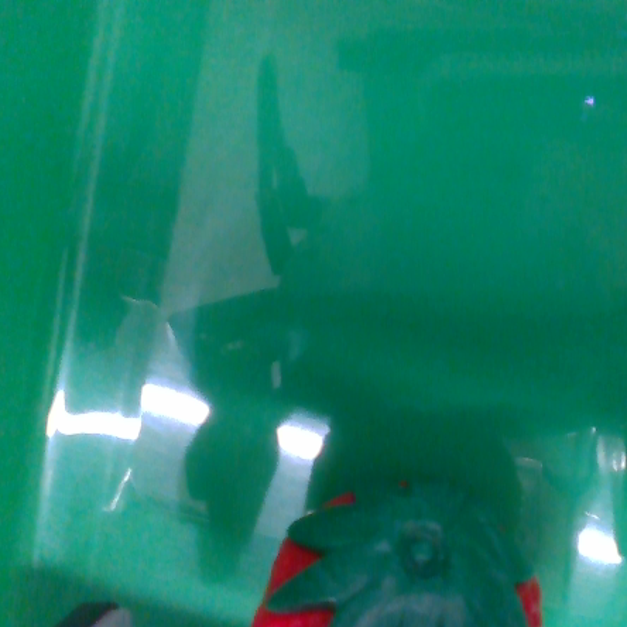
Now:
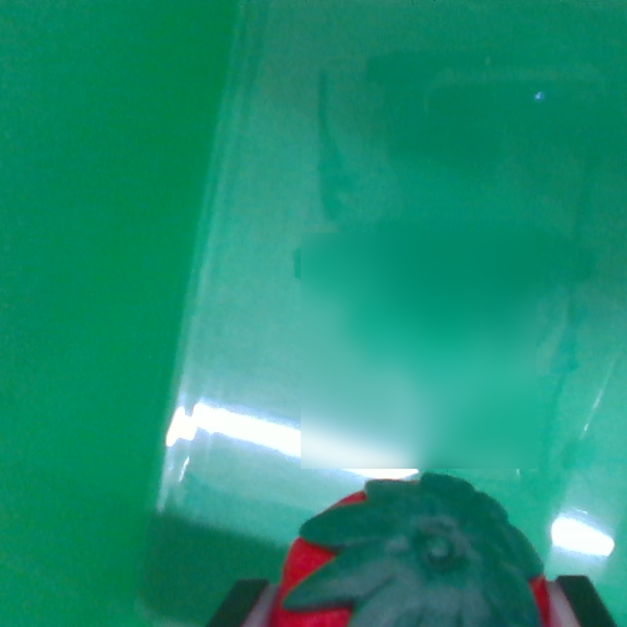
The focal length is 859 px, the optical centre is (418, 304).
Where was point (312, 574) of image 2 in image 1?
moved
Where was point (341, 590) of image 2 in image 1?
moved
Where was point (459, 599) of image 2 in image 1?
moved
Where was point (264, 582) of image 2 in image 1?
on the gripper
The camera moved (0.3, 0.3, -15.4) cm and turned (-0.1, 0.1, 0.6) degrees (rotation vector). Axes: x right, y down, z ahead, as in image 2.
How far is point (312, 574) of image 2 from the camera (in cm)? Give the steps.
In image 1: it moved, so can't triangulate
Estimated depth ≈ 12.5 cm
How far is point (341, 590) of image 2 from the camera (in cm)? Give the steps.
In image 1: it moved, so can't triangulate
Estimated depth ≈ 12.2 cm
